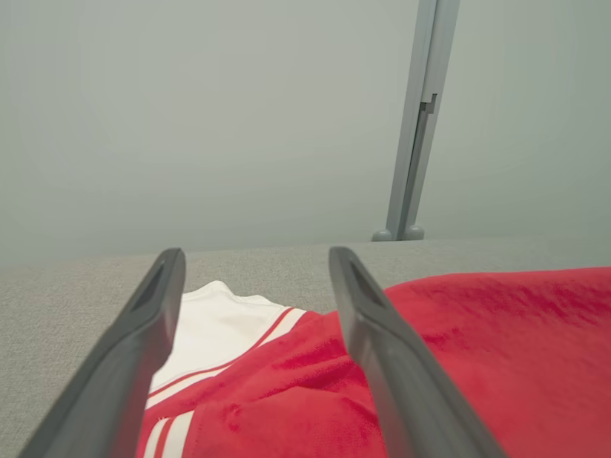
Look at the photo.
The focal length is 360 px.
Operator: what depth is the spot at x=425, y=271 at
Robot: I'd estimate 0.382 metres.
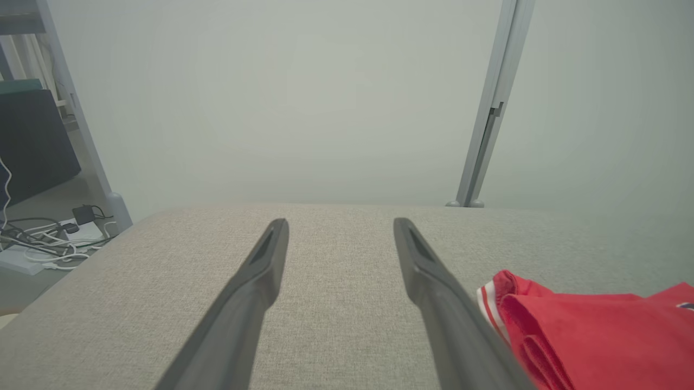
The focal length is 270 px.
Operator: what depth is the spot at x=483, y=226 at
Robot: I'd estimate 0.373 metres.
